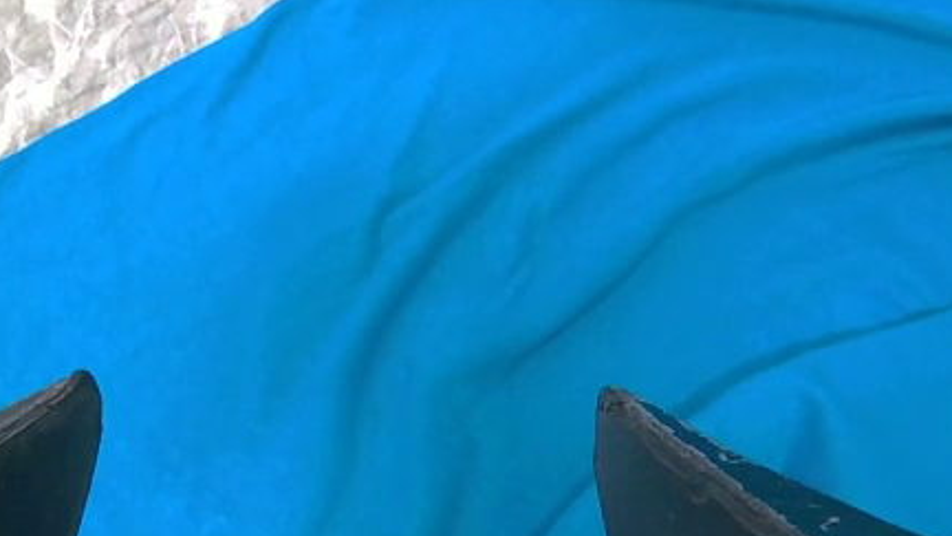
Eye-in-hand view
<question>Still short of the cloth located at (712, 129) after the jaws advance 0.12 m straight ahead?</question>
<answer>yep</answer>
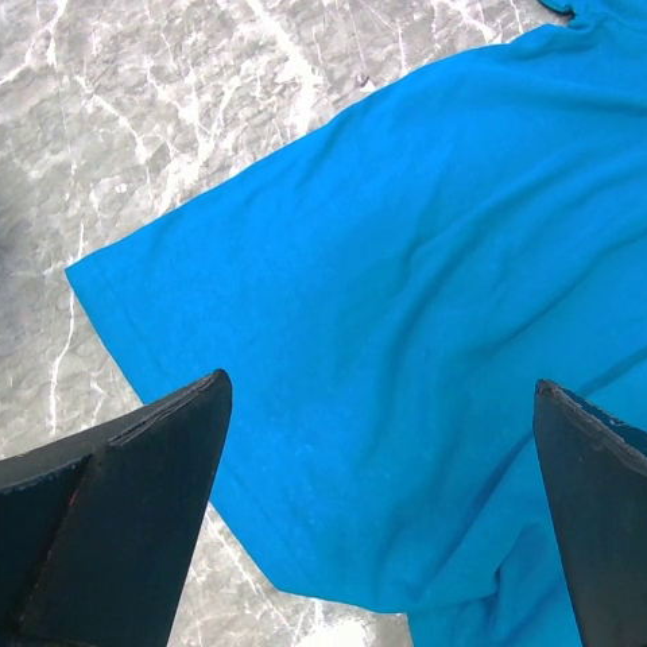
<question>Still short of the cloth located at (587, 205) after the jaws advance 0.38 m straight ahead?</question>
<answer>nope</answer>
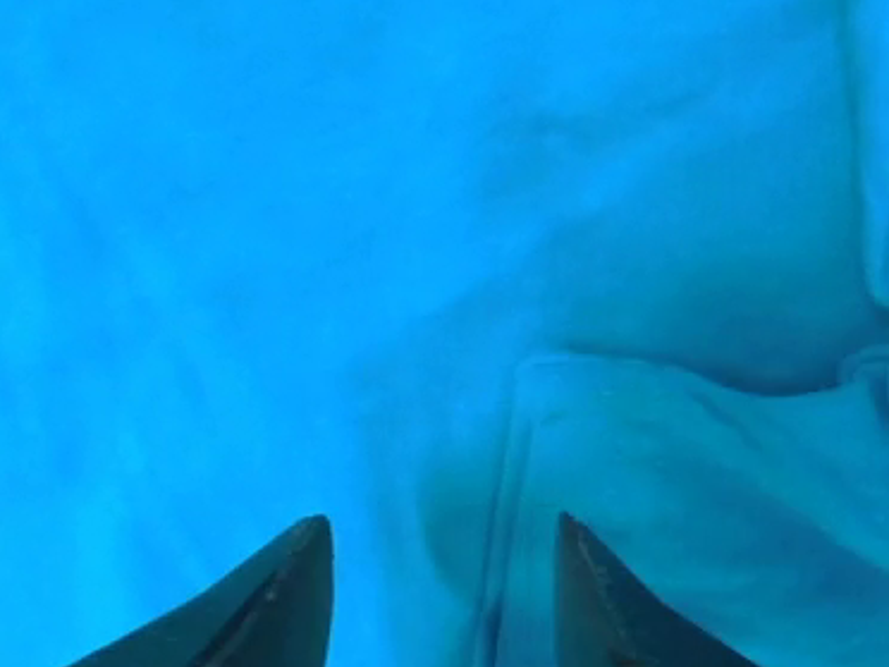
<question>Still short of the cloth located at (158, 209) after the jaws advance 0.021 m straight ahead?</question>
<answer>yep</answer>
